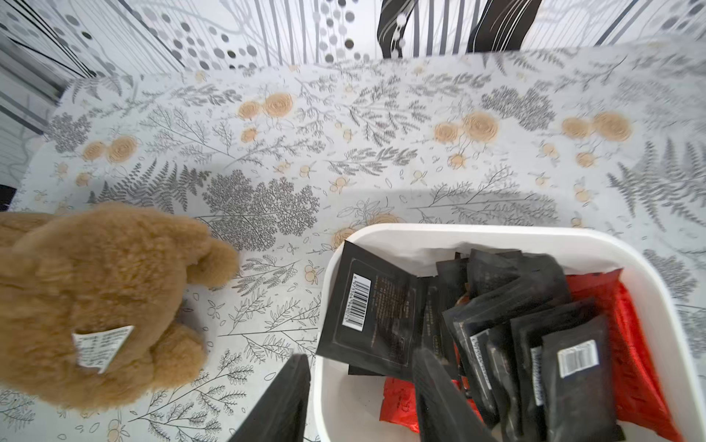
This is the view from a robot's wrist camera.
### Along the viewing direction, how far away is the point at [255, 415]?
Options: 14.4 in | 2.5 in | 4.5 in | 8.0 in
2.5 in

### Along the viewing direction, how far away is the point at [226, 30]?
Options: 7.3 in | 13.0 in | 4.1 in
13.0 in

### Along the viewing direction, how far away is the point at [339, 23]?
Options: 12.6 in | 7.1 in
12.6 in

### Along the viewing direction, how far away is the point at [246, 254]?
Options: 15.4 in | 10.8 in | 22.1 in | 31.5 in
10.8 in

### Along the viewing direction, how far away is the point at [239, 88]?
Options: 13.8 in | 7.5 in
13.8 in

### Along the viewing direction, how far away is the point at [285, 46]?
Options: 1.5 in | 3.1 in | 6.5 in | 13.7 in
13.7 in

